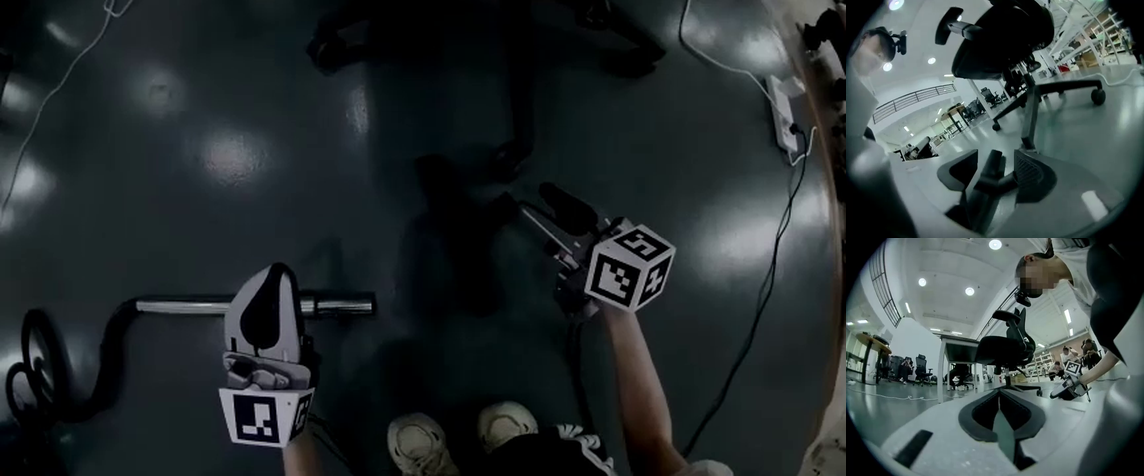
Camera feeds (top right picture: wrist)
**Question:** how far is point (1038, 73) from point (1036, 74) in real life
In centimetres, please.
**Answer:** Around 22.0 centimetres, point to point.

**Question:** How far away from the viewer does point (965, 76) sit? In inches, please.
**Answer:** Close to 15.2 inches.

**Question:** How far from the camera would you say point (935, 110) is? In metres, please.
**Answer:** Roughly 4.630 metres.

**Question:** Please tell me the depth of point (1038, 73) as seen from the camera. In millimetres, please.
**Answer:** Point (1038, 73) sits about 4308 millimetres away.

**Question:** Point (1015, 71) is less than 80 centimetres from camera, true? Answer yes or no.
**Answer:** No

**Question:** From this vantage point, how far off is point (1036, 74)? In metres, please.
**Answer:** About 4.398 metres from the camera.

